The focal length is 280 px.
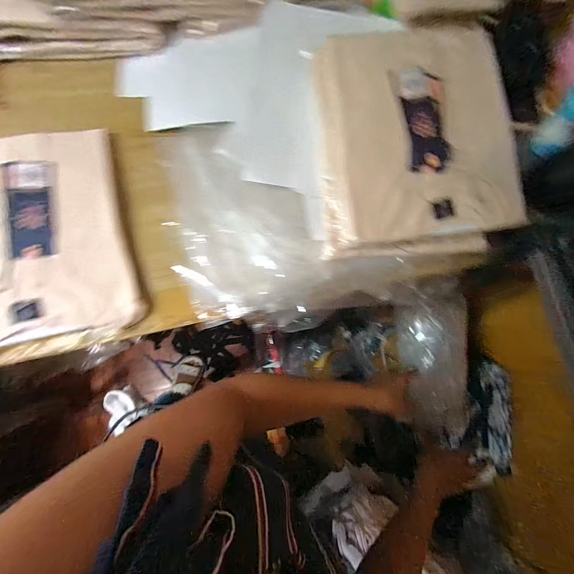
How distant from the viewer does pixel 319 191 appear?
0.356 meters

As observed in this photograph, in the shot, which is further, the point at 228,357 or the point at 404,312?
the point at 228,357

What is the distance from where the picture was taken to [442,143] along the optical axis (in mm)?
325

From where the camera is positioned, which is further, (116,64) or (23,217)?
(116,64)

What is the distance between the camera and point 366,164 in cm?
31.8

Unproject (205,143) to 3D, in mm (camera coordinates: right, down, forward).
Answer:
(-109, -191, 368)

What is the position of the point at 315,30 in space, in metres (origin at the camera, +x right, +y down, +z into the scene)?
(0.037, -0.335, 0.361)

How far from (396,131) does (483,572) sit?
3.427 feet

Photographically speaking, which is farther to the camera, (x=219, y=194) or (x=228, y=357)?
(x=228, y=357)

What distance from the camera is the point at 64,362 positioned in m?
1.015

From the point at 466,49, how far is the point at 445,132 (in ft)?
0.375

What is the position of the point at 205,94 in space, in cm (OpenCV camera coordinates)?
(-11.3, -26.8, 38.5)

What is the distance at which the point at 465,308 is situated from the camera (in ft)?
2.021

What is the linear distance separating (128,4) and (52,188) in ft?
0.825

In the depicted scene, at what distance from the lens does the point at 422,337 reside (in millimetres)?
589

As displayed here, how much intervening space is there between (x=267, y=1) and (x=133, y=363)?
46.39 inches

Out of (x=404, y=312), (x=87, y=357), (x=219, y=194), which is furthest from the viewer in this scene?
(x=87, y=357)

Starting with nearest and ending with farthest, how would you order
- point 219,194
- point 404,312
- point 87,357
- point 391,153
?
point 391,153 → point 219,194 → point 404,312 → point 87,357

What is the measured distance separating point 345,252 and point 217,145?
22.4cm

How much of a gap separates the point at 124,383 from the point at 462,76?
1.304 meters

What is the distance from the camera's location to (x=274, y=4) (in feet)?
1.209

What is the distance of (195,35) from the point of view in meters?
0.395

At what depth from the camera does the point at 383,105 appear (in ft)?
1.062
